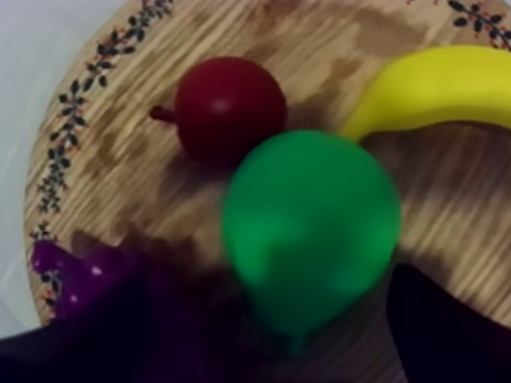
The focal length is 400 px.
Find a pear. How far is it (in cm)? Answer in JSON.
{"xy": [310, 229], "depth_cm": 12.1}
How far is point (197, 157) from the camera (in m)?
0.156
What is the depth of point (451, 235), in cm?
16.4
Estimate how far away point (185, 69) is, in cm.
19.0
